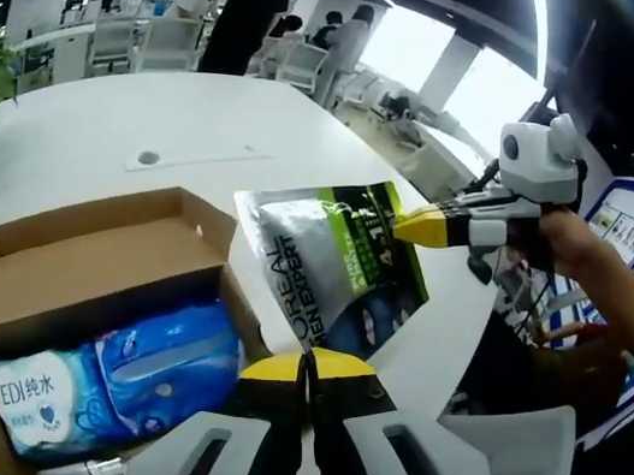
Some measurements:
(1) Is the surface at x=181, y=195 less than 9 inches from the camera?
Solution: No
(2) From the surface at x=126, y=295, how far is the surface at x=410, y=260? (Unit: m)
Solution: About 0.238 meters
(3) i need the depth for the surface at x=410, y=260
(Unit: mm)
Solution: About 215 millimeters
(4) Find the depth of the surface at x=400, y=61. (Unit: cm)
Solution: About 392.0 centimeters
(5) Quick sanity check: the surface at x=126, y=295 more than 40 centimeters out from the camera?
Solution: No
